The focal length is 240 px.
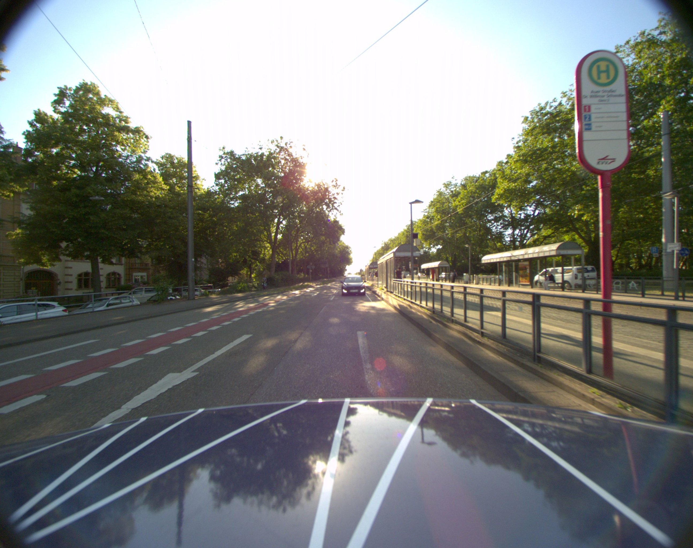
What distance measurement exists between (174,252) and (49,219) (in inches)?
380

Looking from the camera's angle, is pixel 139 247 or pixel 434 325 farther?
pixel 139 247

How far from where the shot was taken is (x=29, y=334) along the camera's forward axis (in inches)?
297

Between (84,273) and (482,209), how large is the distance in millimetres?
53152

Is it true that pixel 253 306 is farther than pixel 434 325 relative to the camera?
Yes

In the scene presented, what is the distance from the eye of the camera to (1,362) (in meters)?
5.36

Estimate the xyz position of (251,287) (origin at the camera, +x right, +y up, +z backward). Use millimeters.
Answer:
(-10175, -1119, -25846)

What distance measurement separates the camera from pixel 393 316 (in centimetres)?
960

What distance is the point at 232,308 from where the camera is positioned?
13494 mm

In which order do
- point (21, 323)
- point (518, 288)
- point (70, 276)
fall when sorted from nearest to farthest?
point (21, 323) → point (518, 288) → point (70, 276)

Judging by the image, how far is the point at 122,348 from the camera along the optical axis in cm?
624

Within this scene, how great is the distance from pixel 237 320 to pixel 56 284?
114 feet

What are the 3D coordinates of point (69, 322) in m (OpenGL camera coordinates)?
(-10.67, -1.75, -9.32)

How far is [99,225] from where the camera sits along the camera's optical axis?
57.0 ft

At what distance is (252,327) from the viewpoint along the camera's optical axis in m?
8.17

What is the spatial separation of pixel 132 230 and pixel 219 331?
19242 mm

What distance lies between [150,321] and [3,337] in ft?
11.5

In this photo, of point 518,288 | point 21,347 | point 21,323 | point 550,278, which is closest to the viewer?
point 21,347

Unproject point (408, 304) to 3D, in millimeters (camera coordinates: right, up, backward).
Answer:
(2747, -1255, -11097)

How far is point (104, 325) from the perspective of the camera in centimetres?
882

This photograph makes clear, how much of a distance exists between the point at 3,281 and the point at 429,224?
59.5 meters

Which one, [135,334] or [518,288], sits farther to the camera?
[518,288]

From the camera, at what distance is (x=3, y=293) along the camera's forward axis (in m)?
23.7
